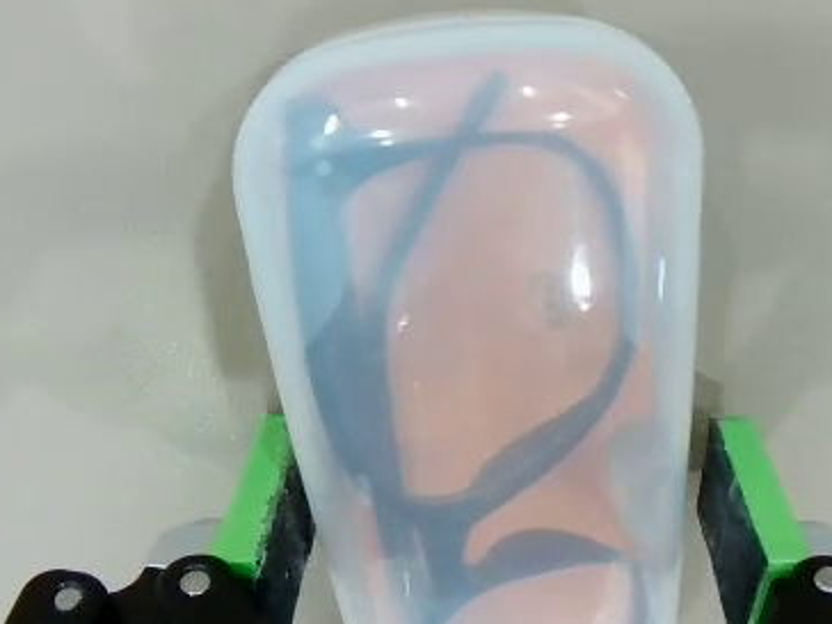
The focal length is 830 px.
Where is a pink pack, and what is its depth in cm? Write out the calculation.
Pixel: (481, 348)
Opposite edges: (277, 379), (689, 379)
Size in pixels = 689 - 277 = 412 px
Physical size: about 6.3 cm
Distance from the camera = focal length * physical size / size in pixels = 830 * 6.3 / 412 = 12.7 cm
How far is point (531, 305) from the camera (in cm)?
11.7
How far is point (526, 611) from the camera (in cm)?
13.4
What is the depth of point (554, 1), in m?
0.118
